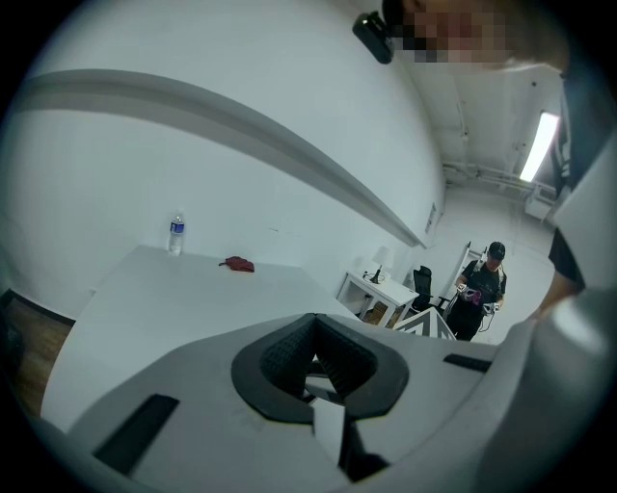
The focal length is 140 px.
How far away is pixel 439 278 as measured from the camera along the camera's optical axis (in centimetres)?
228.5

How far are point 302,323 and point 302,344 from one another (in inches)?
0.56

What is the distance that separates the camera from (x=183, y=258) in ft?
1.721

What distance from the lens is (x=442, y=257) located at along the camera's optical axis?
2.320 metres

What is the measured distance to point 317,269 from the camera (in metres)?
1.066

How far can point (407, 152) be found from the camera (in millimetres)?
1042

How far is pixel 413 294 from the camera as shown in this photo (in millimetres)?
1209

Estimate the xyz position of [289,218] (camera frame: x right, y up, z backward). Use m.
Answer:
(-0.111, 0.149, -0.806)

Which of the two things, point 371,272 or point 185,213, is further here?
point 371,272

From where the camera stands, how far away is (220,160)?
0.518 meters

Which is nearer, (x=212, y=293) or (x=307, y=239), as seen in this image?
(x=212, y=293)

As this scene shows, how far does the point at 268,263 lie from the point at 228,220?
338 mm

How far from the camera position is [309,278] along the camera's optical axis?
2.811 ft

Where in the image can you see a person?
(479,299)

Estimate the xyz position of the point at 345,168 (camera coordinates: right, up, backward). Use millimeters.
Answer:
(195, 416, -724)

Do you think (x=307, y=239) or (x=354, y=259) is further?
(x=354, y=259)

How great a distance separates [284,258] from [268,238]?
6.84 inches

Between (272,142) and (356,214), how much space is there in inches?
30.21
